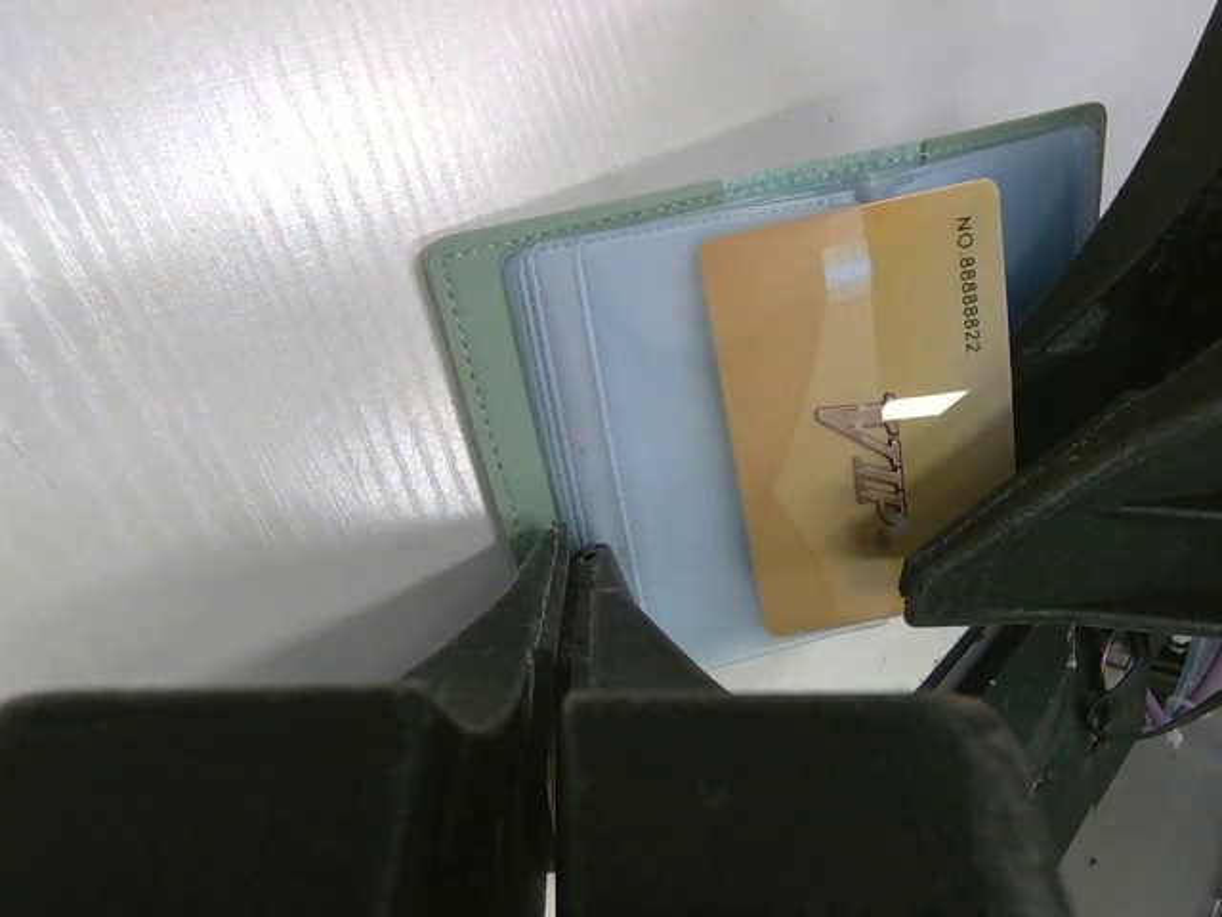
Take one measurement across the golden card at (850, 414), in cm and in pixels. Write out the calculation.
Actual span ≈ 5.1 cm
Edge pixels: (730, 437), (1011, 385)
Apparent span = sqrt((1011 - 730)^2 + (437 - 385)^2) = 286 px
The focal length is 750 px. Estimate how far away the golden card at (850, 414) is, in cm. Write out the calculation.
Distance = focal length * actual span / apparent span = 750 * 5.1 / 286 = 13.4 cm
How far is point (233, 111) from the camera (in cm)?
11.2
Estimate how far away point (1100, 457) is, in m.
0.12
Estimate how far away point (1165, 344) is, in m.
0.14
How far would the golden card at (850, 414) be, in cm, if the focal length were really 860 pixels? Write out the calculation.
Distance = focal length * actual span / apparent span = 860 * 5.1 / 286 = 15.3 cm
